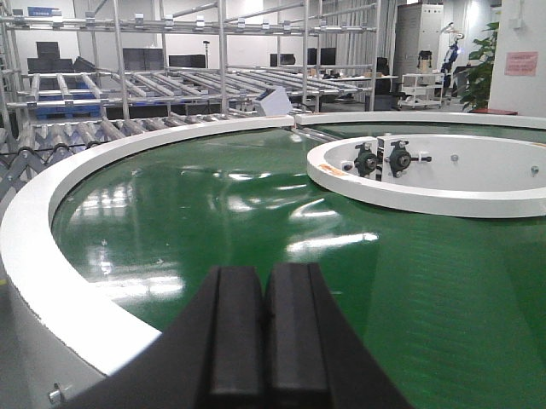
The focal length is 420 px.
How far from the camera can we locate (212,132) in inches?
56.11

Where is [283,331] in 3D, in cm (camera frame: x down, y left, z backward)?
(3.1, -0.4, -9.2)

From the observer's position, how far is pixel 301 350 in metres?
0.09

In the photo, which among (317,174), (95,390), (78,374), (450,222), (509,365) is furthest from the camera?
(317,174)

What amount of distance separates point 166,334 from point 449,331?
1.273 feet

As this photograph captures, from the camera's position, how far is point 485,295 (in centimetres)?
47.0

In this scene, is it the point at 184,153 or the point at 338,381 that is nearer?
the point at 338,381

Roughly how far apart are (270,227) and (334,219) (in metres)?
0.11

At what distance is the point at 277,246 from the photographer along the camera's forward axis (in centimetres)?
59.0

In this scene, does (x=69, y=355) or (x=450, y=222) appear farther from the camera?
(x=450, y=222)

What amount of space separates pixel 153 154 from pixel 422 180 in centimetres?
75.8

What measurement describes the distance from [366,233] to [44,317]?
17.09 inches

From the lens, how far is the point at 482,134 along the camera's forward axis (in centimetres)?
143.3

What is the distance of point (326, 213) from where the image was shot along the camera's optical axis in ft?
2.33

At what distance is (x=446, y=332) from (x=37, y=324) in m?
0.38

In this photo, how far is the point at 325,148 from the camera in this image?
1.04 m

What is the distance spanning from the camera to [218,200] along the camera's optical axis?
778 mm

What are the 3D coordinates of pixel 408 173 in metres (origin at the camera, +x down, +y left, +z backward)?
(-0.039, -0.402, -1.201)

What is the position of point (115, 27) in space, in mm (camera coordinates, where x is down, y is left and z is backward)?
(-758, 715, -2009)

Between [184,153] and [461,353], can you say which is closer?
[461,353]

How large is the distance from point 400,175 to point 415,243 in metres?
0.63

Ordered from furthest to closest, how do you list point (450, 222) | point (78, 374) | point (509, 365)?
point (450, 222)
point (509, 365)
point (78, 374)

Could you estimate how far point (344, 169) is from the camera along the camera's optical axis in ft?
3.61
